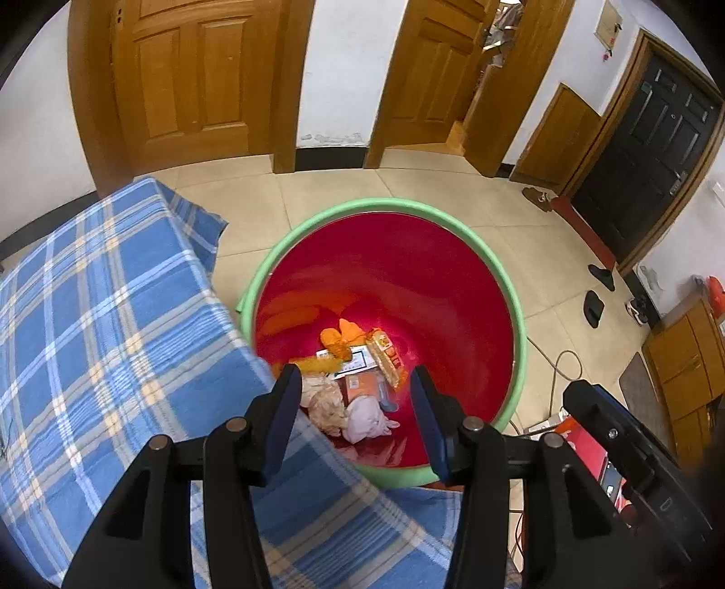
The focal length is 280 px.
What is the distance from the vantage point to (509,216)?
54.24 inches

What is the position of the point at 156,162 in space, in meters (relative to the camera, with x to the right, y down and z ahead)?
(-1.032, -0.697, 1.007)

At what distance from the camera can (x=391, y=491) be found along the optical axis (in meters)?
0.196

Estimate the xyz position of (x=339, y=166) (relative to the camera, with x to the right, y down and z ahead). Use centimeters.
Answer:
(-9.6, -65.4, 125.5)

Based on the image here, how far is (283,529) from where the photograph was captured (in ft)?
0.327

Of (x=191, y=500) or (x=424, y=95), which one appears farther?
(x=424, y=95)

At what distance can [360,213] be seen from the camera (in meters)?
0.258

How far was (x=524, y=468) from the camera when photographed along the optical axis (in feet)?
0.201

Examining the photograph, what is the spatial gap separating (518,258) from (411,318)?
41.56 inches

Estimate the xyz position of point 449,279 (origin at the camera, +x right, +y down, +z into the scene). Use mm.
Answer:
(100, -22, 299)

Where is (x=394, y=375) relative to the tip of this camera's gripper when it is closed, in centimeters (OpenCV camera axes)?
(5.3, 7.9, 27.5)

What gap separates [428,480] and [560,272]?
1.493m

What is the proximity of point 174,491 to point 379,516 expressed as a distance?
10.6 cm

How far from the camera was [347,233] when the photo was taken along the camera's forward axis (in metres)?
0.268

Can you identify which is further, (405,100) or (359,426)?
(405,100)

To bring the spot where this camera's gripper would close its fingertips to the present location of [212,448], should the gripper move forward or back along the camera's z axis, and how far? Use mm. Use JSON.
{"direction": "back", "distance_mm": 68}

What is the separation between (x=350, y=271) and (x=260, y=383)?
203mm

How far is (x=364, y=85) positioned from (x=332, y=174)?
46.2 centimetres

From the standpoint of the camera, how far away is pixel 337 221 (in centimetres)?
25.4

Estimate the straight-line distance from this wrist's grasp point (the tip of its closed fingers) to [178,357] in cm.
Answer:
10.8

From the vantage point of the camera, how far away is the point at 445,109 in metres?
1.509

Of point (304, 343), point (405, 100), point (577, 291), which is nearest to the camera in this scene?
point (304, 343)

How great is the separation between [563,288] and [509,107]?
1158 millimetres

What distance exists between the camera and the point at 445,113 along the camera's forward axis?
153.9 centimetres

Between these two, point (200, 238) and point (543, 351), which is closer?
point (200, 238)

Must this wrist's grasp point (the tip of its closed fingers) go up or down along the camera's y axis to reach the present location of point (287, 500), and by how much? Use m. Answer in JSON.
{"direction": "down", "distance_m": 0.066}

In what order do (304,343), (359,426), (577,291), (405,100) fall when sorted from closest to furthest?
(359,426)
(304,343)
(577,291)
(405,100)
